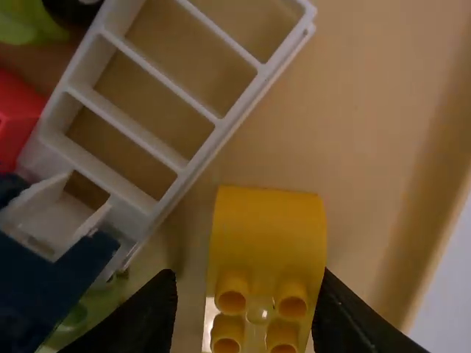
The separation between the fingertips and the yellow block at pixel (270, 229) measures 29 millimeters.
